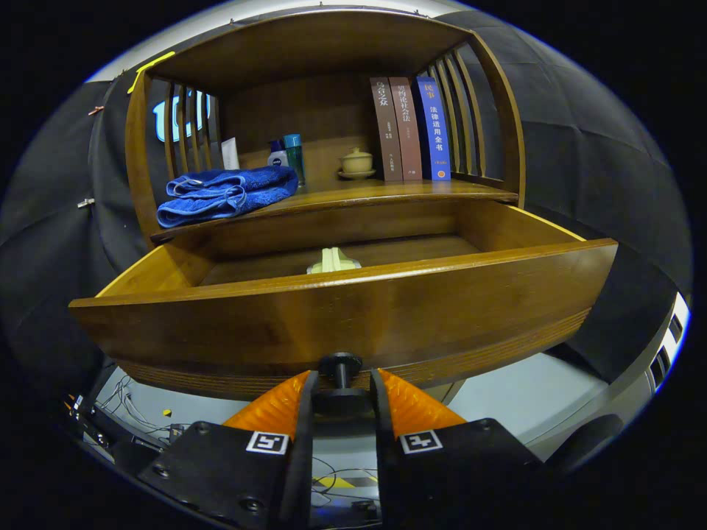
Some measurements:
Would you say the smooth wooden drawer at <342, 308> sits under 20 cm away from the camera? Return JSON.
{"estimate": true}
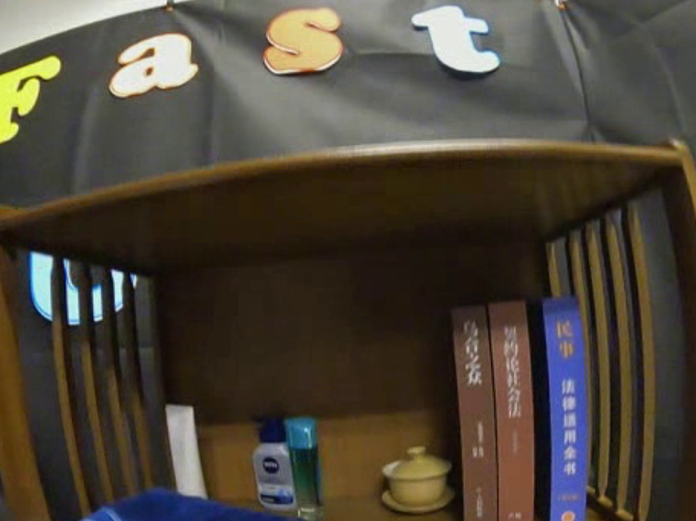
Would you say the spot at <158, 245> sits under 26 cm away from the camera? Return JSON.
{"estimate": false}
